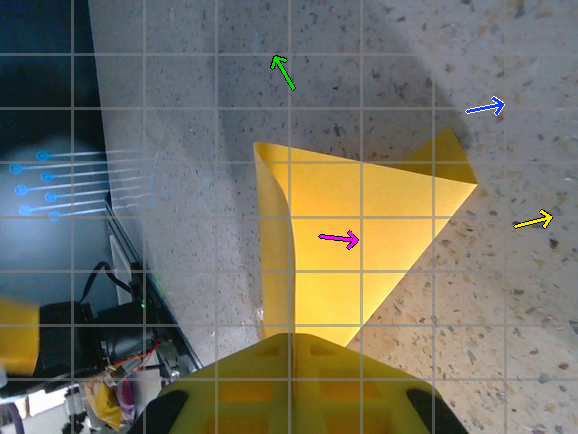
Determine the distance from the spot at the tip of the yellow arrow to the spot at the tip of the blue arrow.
1.2 inches
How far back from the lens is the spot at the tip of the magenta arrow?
4.6 inches
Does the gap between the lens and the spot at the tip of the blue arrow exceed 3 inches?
Yes
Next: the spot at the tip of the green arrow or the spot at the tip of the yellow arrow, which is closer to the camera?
The spot at the tip of the yellow arrow
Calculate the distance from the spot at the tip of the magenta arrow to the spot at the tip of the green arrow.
3.9 inches
